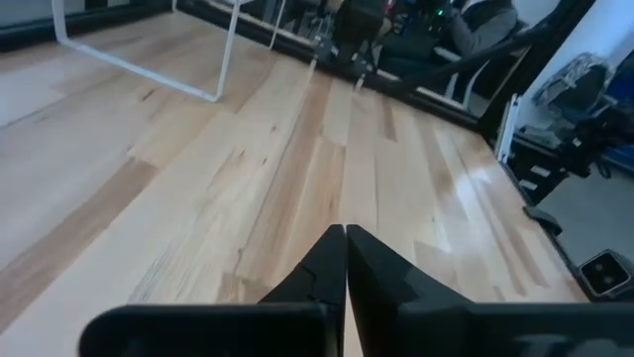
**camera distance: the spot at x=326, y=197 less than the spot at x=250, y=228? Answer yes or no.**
no

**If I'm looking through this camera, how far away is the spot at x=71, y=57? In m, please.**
0.392 metres

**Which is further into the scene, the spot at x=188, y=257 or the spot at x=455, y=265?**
the spot at x=455, y=265

